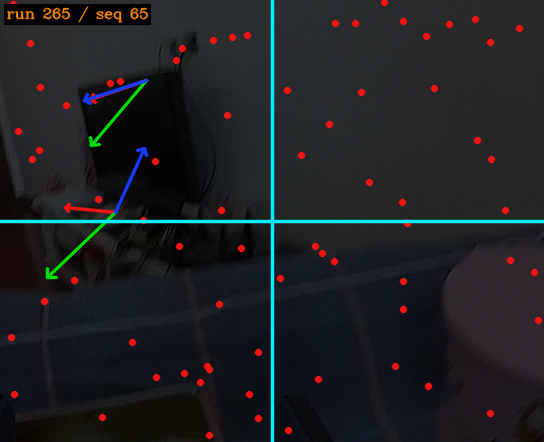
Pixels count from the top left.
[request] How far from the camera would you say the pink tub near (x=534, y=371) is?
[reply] 15.4 centimetres
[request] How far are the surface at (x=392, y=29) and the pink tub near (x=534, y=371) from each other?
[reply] 97.7 centimetres
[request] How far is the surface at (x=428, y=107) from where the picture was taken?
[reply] 98.4 centimetres
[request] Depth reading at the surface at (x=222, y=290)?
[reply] 27.8 centimetres
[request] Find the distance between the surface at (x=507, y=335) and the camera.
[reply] 17.4 centimetres
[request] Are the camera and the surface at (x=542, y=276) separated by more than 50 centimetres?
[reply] nope
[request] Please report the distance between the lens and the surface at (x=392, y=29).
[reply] 99.0 centimetres
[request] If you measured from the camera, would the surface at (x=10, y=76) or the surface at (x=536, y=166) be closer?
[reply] the surface at (x=536, y=166)
